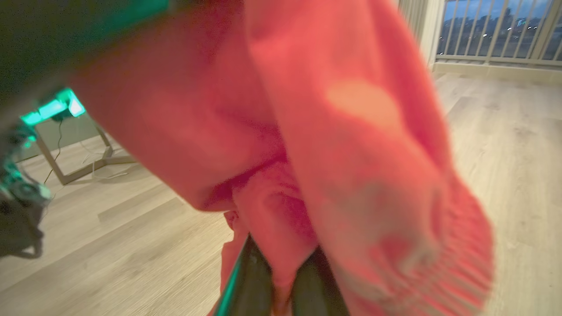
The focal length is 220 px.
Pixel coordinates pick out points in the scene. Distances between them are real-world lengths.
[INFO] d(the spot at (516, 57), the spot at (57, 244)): 178 inches
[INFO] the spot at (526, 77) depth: 94 inches
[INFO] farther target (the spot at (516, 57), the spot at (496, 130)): the spot at (516, 57)
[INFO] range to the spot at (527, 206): 32 inches
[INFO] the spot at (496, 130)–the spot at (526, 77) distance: 73 inches
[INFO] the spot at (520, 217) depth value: 31 inches
